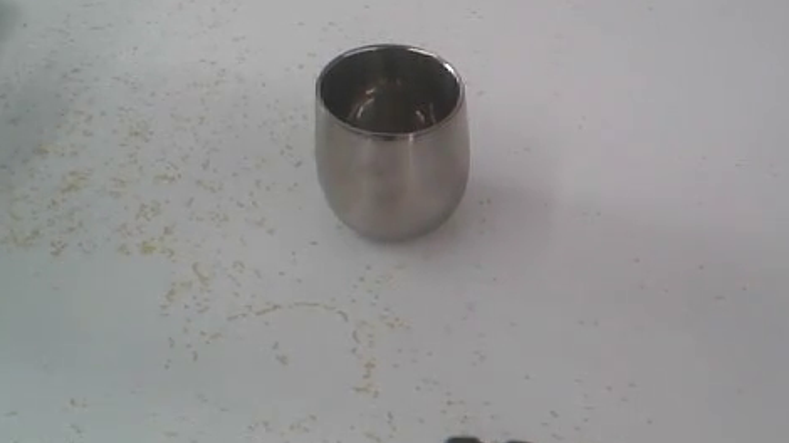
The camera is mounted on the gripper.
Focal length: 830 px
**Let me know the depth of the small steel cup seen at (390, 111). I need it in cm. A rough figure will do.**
The small steel cup seen at (390, 111) sits about 41cm away.

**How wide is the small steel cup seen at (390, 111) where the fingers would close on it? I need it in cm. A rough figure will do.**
Roughly 7cm.

